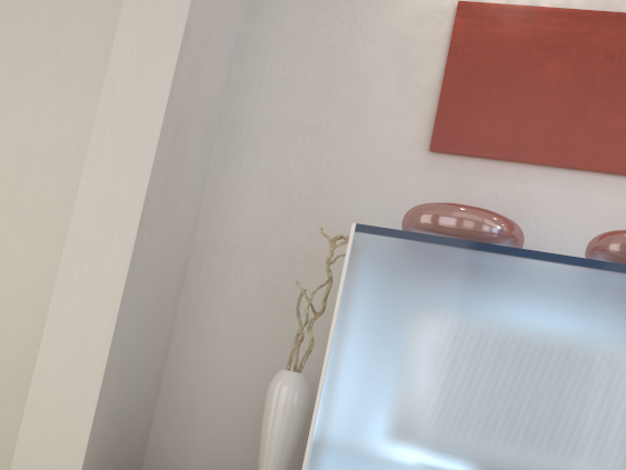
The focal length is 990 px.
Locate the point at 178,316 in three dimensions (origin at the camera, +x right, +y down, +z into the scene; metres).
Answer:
(-0.70, 0.43, 5.12)

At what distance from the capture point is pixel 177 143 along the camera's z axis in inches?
189

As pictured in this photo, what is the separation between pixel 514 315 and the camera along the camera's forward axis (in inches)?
161

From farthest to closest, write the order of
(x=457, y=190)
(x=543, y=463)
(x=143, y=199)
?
(x=457, y=190) → (x=143, y=199) → (x=543, y=463)

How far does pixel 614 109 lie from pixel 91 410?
2818mm

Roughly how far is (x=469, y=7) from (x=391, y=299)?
1.74m

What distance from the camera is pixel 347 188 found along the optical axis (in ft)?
16.6

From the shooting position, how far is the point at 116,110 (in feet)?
15.3

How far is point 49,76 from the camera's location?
18.5 ft

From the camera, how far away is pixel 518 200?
4868 millimetres

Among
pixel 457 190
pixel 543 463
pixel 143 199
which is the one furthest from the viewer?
pixel 457 190

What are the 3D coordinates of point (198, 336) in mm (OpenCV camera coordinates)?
(-594, 525, 5075)

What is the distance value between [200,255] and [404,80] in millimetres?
1383

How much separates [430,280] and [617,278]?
0.73 meters

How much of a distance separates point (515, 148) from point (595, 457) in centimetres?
162

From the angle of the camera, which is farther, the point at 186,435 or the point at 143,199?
the point at 186,435

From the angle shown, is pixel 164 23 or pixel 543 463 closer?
pixel 543 463

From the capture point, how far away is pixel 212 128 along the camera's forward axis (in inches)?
205

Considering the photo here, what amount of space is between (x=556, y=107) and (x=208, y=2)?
1.77 m

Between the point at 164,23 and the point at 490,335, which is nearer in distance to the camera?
the point at 490,335

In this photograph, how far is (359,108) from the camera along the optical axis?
16.9 feet

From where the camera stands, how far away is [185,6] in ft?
15.4

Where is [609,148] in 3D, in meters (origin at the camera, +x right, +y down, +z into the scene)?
(1.39, -0.41, 4.79)
